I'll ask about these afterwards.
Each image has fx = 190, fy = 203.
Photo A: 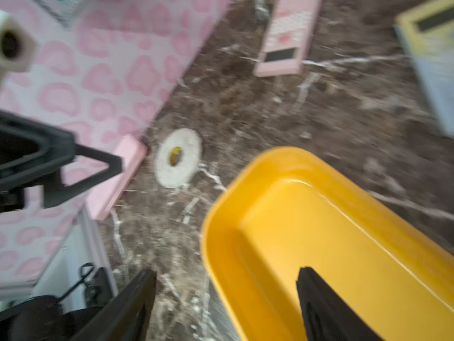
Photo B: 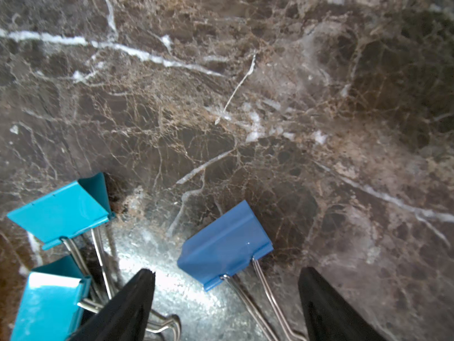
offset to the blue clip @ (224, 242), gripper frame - 0.0 centimeters to the left / 0.4 centimeters up / 2.0 centimeters forward
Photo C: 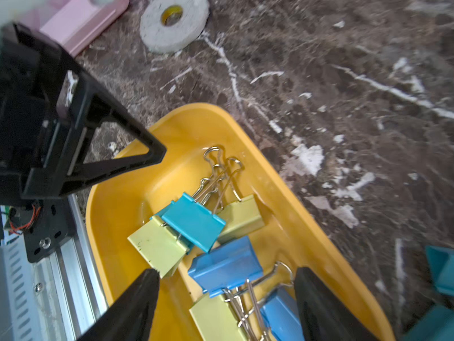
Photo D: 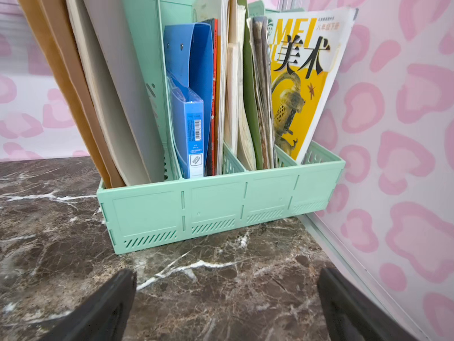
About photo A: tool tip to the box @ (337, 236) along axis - 10.2 centimeters
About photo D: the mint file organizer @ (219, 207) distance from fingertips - 15.0 centimeters
